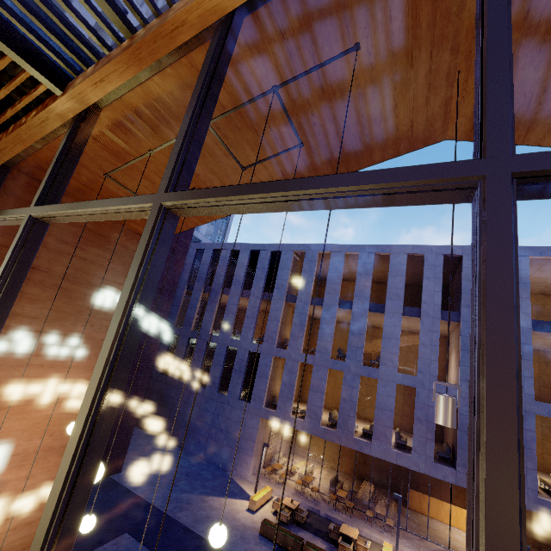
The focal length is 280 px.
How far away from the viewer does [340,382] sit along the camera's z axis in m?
23.5

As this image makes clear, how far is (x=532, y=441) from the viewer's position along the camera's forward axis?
41.8 ft

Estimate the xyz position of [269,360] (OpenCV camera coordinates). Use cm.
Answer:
(-46, 598, 1944)

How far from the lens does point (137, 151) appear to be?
13.8 feet

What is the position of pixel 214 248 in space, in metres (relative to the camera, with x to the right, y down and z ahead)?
(-5.51, -2.46, 25.02)

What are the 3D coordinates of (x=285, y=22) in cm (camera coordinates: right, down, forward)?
(10, -261, 284)

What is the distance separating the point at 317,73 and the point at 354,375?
54.2 ft

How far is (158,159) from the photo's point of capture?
4.38m

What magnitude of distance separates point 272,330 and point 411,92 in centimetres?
1775

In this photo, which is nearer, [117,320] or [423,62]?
[117,320]

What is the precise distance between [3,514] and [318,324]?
23.1 metres

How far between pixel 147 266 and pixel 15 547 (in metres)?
6.42

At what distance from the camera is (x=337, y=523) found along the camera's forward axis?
14.7 meters

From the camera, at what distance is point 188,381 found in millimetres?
21656

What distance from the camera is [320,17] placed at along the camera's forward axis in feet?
9.27

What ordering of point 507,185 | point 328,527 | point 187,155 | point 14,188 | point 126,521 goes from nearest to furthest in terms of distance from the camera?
point 507,185, point 187,155, point 14,188, point 126,521, point 328,527

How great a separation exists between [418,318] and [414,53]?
637 inches

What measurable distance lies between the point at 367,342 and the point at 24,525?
22499 mm

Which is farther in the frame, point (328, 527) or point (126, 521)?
point (328, 527)

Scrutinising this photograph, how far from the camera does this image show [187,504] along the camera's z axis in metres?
13.7

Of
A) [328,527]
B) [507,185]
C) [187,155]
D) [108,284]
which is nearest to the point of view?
[507,185]

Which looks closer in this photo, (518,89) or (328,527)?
(518,89)

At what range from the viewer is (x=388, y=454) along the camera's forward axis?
1480 centimetres
